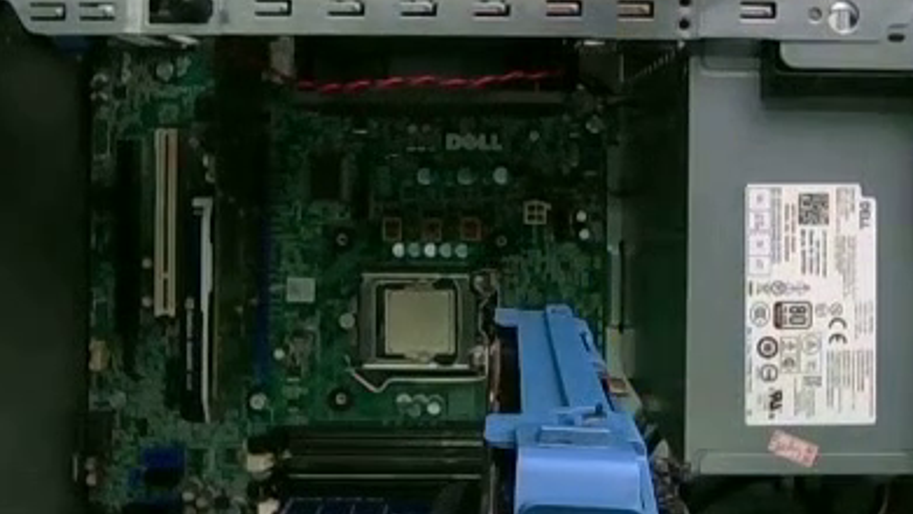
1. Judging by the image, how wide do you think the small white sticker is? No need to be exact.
Roughly 0.04 m
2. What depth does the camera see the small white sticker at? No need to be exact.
Roughly 0.30 m
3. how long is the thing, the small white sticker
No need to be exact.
Roughly 0.08 m
